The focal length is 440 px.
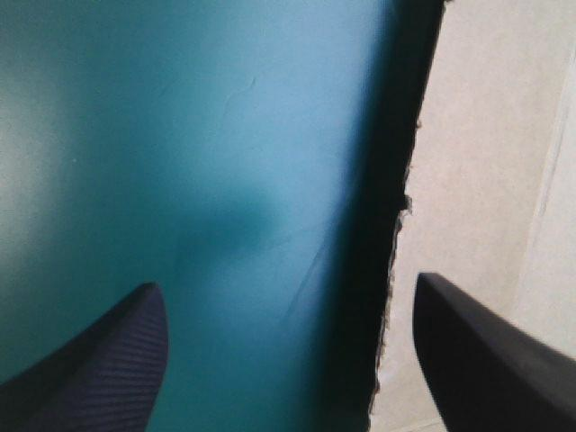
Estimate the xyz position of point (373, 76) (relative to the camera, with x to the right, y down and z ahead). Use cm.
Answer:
(4.1, -5.3, 20.2)

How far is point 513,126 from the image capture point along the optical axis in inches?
8.28

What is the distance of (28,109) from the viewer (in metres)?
0.166

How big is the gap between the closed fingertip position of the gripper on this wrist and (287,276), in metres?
0.081

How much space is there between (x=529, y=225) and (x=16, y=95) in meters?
0.240

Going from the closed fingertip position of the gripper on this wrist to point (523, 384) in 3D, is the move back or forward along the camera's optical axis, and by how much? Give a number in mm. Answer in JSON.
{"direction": "back", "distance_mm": 51}

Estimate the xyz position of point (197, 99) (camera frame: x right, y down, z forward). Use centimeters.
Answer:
(-3.5, -3.9, 18.2)

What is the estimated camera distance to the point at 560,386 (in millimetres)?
67

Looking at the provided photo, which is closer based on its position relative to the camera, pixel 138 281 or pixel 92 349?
pixel 92 349

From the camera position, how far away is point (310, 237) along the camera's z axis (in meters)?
0.202

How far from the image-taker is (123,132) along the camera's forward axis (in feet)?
0.576

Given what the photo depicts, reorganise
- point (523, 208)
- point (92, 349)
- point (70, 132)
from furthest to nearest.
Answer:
point (523, 208) > point (70, 132) > point (92, 349)

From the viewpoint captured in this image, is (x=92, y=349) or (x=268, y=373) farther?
(x=268, y=373)

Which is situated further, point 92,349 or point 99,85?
point 99,85

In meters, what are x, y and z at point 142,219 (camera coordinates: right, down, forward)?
(-0.058, 0.010, 0.181)

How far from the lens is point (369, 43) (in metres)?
0.200

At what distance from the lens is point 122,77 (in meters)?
0.173

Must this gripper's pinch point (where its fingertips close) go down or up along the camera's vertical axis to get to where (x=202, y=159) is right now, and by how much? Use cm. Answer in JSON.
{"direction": "up", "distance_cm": 4.6}

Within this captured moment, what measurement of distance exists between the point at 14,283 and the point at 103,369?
111 millimetres

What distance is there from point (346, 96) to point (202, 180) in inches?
2.92

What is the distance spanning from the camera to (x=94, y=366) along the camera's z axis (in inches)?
3.14

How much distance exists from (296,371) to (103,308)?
0.298ft

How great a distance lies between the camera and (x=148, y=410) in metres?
0.106

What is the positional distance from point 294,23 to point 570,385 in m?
0.163

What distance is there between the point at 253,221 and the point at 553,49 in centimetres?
17.0

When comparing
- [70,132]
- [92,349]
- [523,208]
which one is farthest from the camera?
[523,208]

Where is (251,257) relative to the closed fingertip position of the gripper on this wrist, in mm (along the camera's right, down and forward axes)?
(-16, -3, 75)
